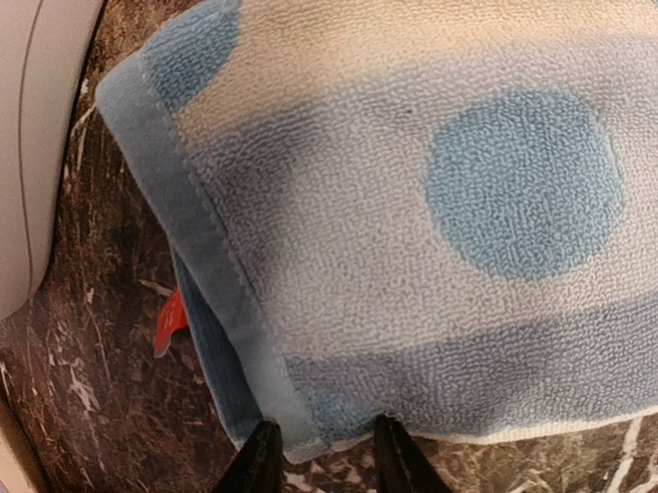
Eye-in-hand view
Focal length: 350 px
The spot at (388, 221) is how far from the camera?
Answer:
~7.8 centimeters.
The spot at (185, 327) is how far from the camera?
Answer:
~11.5 centimeters.
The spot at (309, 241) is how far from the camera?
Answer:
~8.5 centimeters.
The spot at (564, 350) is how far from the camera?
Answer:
~6.5 centimeters.
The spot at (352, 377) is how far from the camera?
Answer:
~8.8 centimeters.
